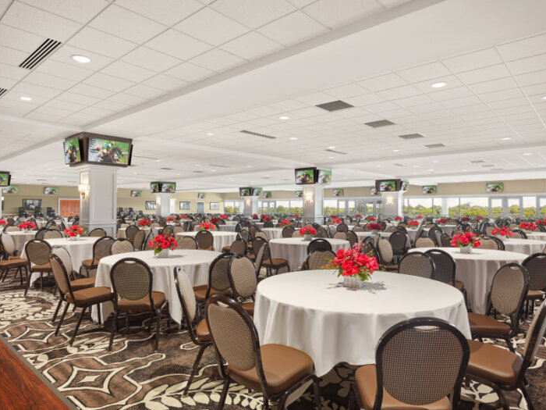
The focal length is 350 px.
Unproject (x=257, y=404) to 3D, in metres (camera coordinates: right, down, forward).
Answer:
(-0.11, 1.33, 2.38)

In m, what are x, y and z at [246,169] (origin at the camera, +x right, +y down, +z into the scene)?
(-1.11, -1.48, 14.68)

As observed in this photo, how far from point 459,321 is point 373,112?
15.1ft

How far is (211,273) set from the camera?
357 centimetres

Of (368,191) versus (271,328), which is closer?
(271,328)

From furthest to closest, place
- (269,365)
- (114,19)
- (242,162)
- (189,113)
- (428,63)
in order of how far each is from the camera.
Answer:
(242,162), (189,113), (428,63), (114,19), (269,365)

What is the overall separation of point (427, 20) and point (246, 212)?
23456 mm

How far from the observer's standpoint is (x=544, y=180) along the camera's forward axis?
18309 millimetres

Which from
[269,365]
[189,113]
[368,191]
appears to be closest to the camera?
[269,365]

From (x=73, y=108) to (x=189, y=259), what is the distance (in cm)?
382

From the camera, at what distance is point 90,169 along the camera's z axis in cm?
823

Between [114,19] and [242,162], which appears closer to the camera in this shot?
[114,19]

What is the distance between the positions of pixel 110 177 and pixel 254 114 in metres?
4.35

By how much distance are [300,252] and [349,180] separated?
1364 cm

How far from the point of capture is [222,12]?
122 inches

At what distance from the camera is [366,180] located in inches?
773

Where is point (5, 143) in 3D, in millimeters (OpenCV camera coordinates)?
(-6754, -1555, 9069)

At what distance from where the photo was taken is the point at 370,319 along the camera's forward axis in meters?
2.03

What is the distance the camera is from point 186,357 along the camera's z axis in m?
3.12

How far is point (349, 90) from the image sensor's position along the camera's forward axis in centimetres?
507

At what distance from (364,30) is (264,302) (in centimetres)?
254

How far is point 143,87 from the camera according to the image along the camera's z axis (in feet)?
16.4
